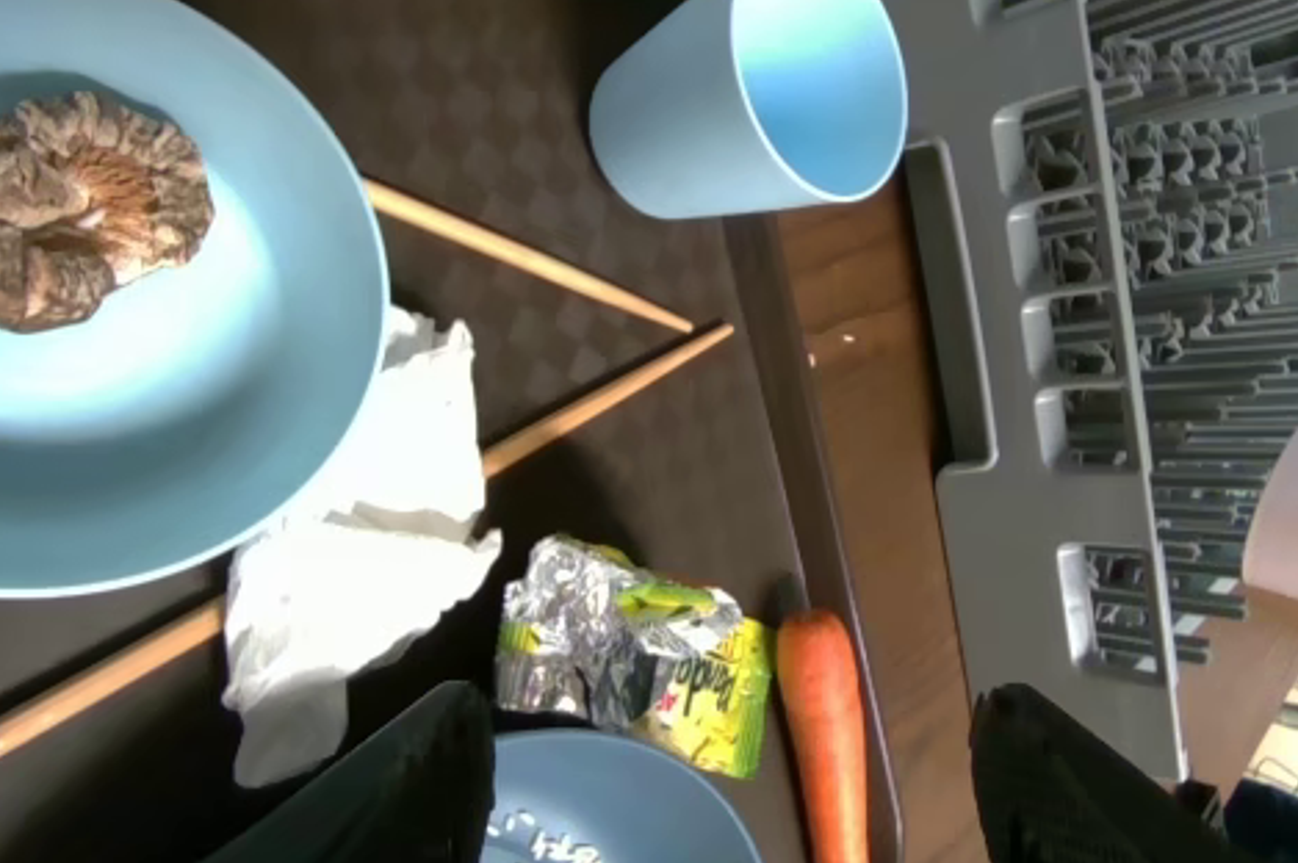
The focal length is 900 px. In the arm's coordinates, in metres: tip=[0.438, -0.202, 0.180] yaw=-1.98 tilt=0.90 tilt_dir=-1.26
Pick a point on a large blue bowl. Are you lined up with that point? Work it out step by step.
Large blue bowl: at (73, 455)
Spot straight below the gripper: (274, 596)
Error right in the picture ≈ -0.038 m
Error up in the picture ≈ 0.033 m
Picture right, in the arm's axes = (cos(yaw), sin(yaw)) = (cos(-1.98), sin(-1.98)) = (-0.398, -0.917)
Picture up, in the arm's axes = (-sin(yaw), cos(yaw)) = (0.917, -0.398)
Move = error right × picture right + error up × picture up = -0.038 × (-0.398, -0.917) + 0.033 × (0.917, -0.398) = (0.045, 0.022) m
New position = tip + move = (0.438, -0.202) + (0.045, 0.022) = (0.483, -0.180) m
Length of the move = √(0.045² + 0.022²) = 0.050 m
Lined up (within 0.02 m)? 0.050 ≥ 0.02, so no
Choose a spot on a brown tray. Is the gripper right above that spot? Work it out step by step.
Brown tray: at (441, 23)
Spot straight below the gripper: (274, 596)
Error right in the picture ≈ 0.045 m
Error up in the picture ≈ 0.166 m
Picture right, in the arm's axes = (cos(yaw), sin(yaw)) = (cos(-1.98), sin(-1.98)) = (-0.398, -0.917)
Picture up, in the arm's axes = (-sin(yaw), cos(yaw)) = (0.917, -0.398)
Move = error right × picture right + error up × picture up = 0.045 × (-0.398, -0.917) + 0.166 × (0.917, -0.398) = (0.134, -0.107) m
New position = tip + move = (0.438, -0.202) + (0.134, -0.107) = (0.572, -0.309) m
Length of the move = √(0.134² + (-0.107)²) = 0.171 m
Lined up (within 0.02 m)? 0.171 ≥ 0.02, so no
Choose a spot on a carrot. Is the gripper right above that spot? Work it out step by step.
Carrot: at (817, 656)
Spot straight below the gripper: (274, 596)
Error right in the picture ≈ 0.191 m
Error up in the picture ≈ -0.036 m
Picture right, in the arm's axes = (cos(yaw), sin(yaw)) = (cos(-1.98), sin(-1.98)) = (-0.398, -0.917)
Picture up, in the arm's axes = (-sin(yaw), cos(yaw)) = (0.917, -0.398)
Move = error right × picture right + error up × picture up = 0.191 × (-0.398, -0.917) + (-0.036) × (0.917, -0.398) = (-0.109, -0.161) m
New position = tip + move = (0.438, -0.202) + (-0.109, -0.161) = (0.329, -0.363) m
Length of the move = √((-0.109)² + (-0.161)²) = 0.194 m
Lined up (within 0.02 m)? 0.194 ≥ 0.02, so no
